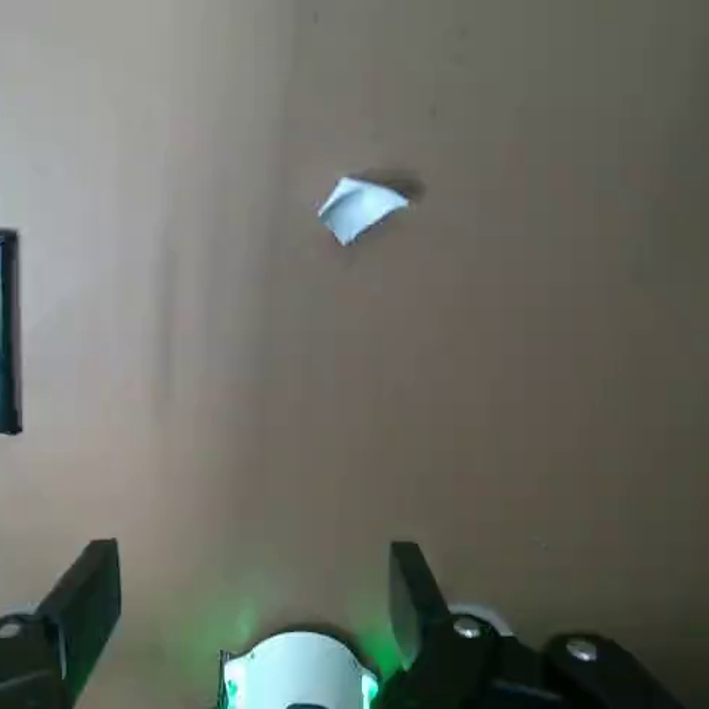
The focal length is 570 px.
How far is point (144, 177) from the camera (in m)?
0.494
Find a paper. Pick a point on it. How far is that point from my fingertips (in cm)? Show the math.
Where the fingertips would meet: pixel (258, 557), depth ≈ 15.6 cm
Paper: pixel (358, 203), depth ≈ 49.8 cm
Ahead = object depth - fingertip depth = 49.8 - 15.6 = 34.2 cm
Right of the fingertips ≈ 6.8 cm
Down from the fingertips ≈ -18.9 cm
Total distance = √(ahead² + right² + down²) = √(34.2² + 6.8² + (-18.9)²) = 39.7 cm
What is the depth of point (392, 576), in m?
0.137
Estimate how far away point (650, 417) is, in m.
0.577
